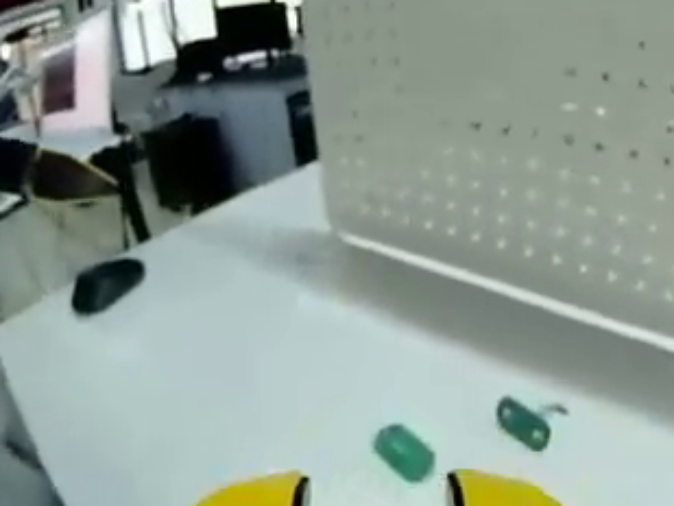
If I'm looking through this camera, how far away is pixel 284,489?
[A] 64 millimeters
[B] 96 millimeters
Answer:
[B]
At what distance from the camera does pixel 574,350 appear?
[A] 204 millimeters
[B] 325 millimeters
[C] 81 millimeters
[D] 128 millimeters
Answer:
[B]
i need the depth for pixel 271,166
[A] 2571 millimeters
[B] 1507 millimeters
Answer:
[A]
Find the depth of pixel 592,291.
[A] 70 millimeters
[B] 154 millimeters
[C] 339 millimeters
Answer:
[C]
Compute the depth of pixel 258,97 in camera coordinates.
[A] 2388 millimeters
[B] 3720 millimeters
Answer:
[A]
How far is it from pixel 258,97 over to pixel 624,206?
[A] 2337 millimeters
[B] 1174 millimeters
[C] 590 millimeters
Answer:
[A]
